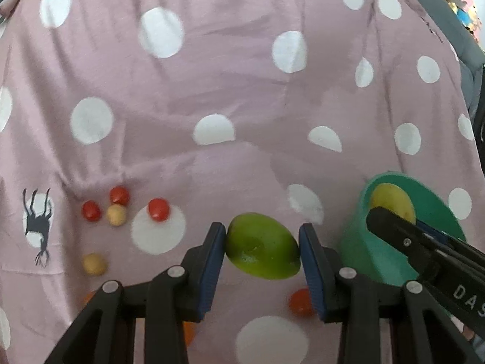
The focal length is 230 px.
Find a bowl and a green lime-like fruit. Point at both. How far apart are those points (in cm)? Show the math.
Bowl: pixel (367, 249), depth: about 18.3 cm
Green lime-like fruit: pixel (262, 247), depth: about 10.8 cm
Difference in the image plane: about 10.0 cm
Depth difference = 18.3 - 10.8 = 7.5 cm
Distance = sqrt(difference in the image plane^2 + depth difference^2) = sqrt(10.0^2 + 7.5^2) = 12.5 cm
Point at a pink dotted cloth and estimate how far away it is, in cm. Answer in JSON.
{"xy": [205, 78], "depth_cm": 30.5}
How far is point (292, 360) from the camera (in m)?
0.155
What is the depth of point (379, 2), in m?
0.347
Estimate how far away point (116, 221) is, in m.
0.224
